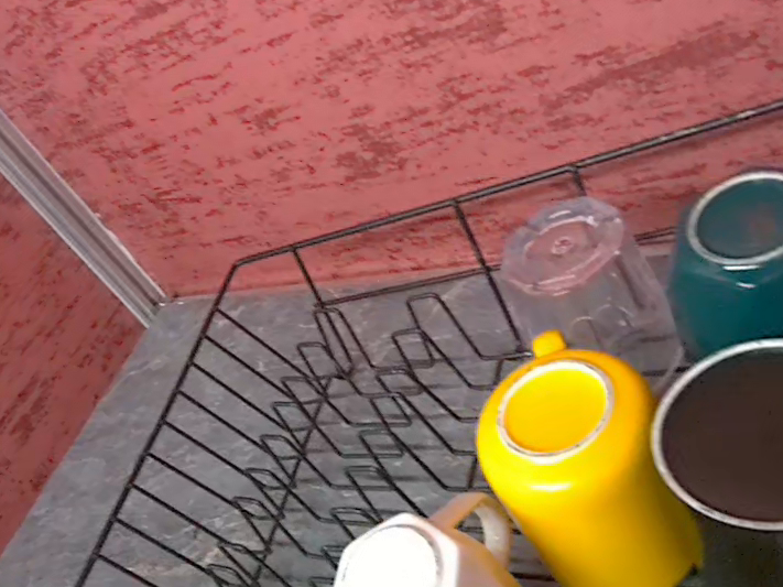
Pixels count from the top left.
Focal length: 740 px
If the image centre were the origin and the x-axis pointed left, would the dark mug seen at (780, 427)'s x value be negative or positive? Negative
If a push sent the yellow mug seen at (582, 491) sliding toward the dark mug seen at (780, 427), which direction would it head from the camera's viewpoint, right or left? Right
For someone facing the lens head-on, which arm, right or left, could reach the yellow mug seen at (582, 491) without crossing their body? Left
